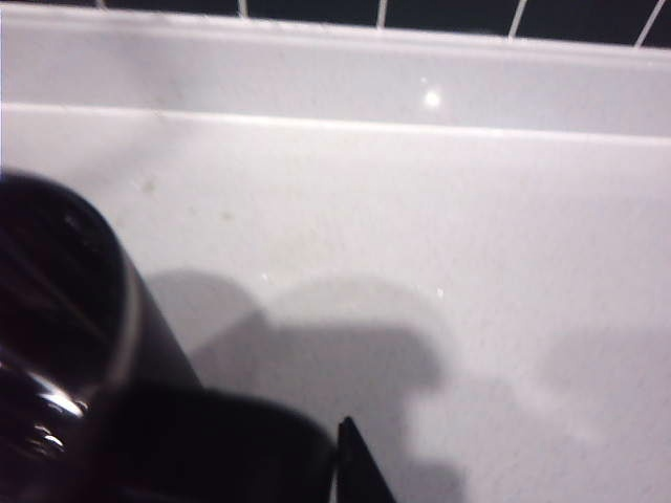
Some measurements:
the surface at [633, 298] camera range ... 238 millimeters
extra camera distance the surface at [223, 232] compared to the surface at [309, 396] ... 51 millimeters
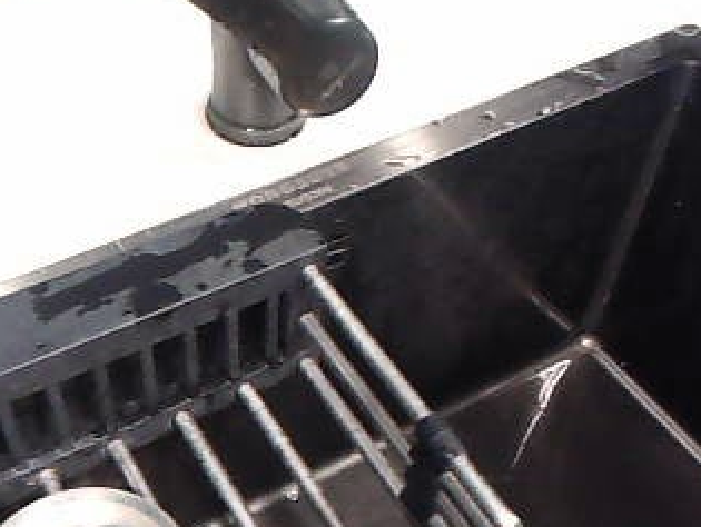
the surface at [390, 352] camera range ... 549 millimeters
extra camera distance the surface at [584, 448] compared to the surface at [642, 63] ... 82 millimeters
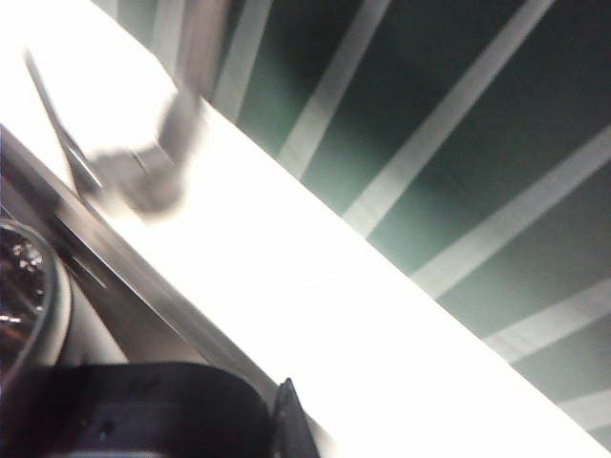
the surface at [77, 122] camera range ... 397 millimeters
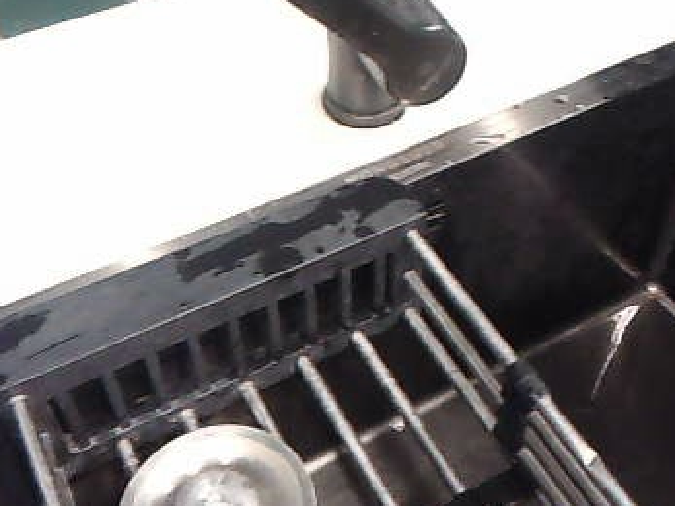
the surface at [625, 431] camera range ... 579 millimeters
